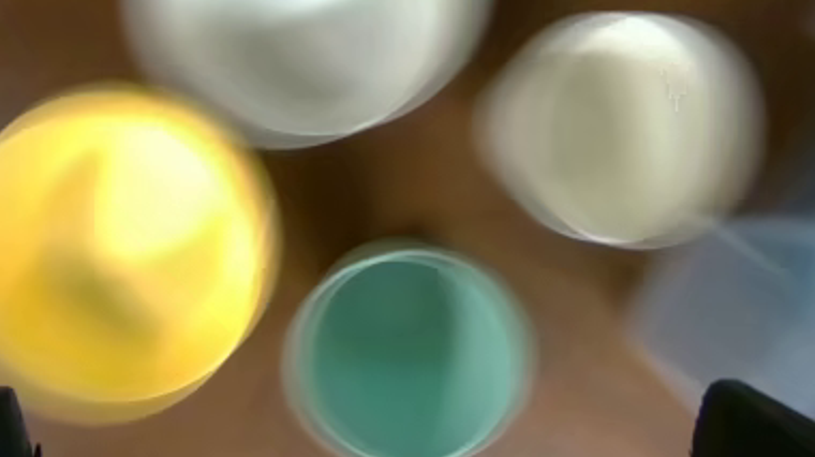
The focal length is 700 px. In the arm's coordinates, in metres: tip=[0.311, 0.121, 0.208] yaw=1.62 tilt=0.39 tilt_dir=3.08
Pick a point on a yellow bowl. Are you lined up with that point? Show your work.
Yellow bowl: pixel (108, 241)
Going straight down, the gripper lands at: (346, 214)
Error right in the picture ≈ -0.105 m
Error up in the picture ≈ -0.013 m
Picture right, in the arm's axes = (cos(yaw), sin(yaw)) = (cos(1.62), sin(1.62)) = (-0.049, 0.999)
Picture up, in the arm's axes = (-sin(yaw), cos(yaw)) = (-0.999, -0.049)
Move = error right · picture right + error up · picture up = -0.105 · (-0.049, 0.999) + (-0.013) · (-0.999, -0.049) = (0.018, -0.104) m
Target = tip + move = (0.311, 0.121) + (0.018, -0.104) = (0.329, 0.017) m
Distance to move = √(0.018² + (-0.104)²) = 0.106 m
Lined up (within 0.02 m)? 0.106 ≥ 0.02, so no
